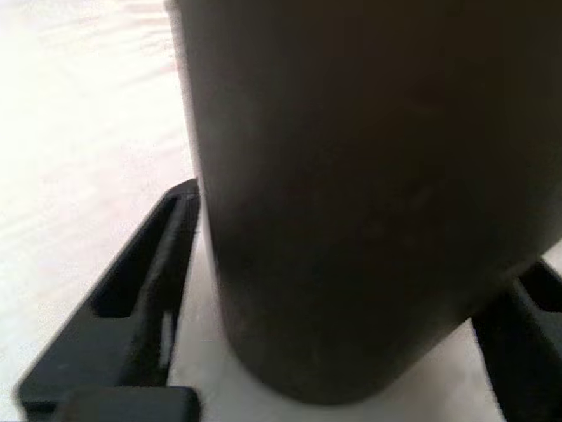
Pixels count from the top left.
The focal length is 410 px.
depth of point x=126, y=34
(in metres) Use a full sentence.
Point x=126, y=34 is at a depth of 0.242 metres.
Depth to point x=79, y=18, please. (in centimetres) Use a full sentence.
In camera coordinates, point x=79, y=18 has a depth of 25.0 centimetres.
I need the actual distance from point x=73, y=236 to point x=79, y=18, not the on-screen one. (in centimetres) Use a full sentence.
Point x=73, y=236 and point x=79, y=18 sit about 17.3 centimetres from each other.
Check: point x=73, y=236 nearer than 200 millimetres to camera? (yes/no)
yes
